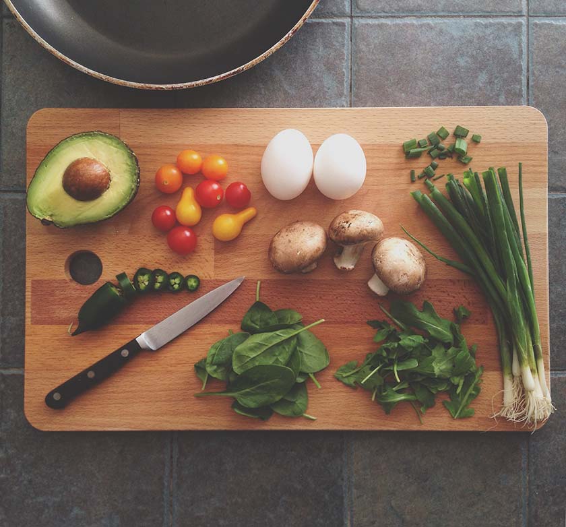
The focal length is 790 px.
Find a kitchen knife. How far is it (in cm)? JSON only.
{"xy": [141, 344], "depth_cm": 67.0}
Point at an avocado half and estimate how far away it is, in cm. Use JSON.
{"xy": [83, 180], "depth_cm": 61.9}
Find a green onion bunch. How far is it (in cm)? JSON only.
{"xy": [496, 278], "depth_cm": 65.7}
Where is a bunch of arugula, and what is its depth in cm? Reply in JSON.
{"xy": [418, 362], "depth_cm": 65.9}
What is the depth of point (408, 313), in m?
0.67
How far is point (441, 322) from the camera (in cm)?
66.6
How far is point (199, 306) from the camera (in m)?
0.67
